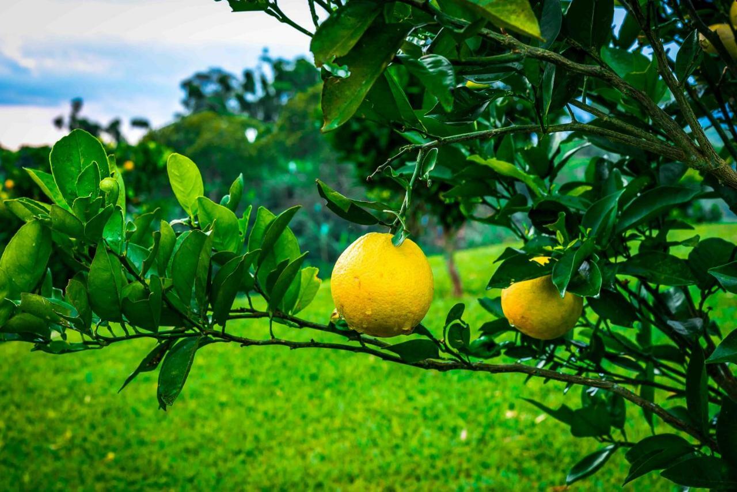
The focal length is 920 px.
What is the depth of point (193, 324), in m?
0.83
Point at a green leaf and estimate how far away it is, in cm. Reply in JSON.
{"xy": [360, 71], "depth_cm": 61.6}
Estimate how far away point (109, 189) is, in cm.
80.5
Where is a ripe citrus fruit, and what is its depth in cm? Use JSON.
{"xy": [382, 286], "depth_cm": 74.9}
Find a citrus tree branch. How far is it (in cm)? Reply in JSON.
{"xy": [449, 366], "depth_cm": 86.8}
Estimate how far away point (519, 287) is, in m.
0.91
